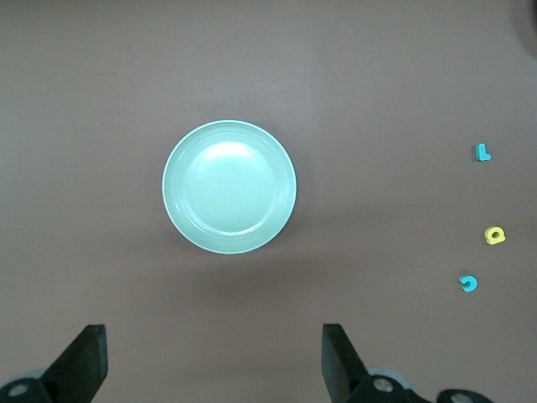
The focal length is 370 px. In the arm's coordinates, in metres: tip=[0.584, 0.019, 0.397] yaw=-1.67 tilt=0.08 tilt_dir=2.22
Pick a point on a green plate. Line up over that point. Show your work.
Green plate: at (229, 185)
Going straight down, the gripper lands at: (246, 198)
Error right in the image ~ -0.026 m
Error up in the image ~ 0.019 m
Image right, in the arm's axes = (cos(yaw), sin(yaw)) = (cos(-1.67), sin(-1.67)) = (-0.099, -0.995)
Image up, in the arm's axes = (-sin(yaw), cos(yaw)) = (0.995, -0.099)
Move = error right * image right + error up * image up = -0.026 * (-0.099, -0.995) + 0.019 * (0.995, -0.099) = (0.021, 0.024) m
New position = tip + move = (0.584, 0.019) + (0.021, 0.024) = (0.605, 0.043) m
Length of the move = sqrt(0.021**2 + 0.024**2) = 0.032 m
Lined up before moving (within 0.02 m)? 0.032 >= 0.02, so no
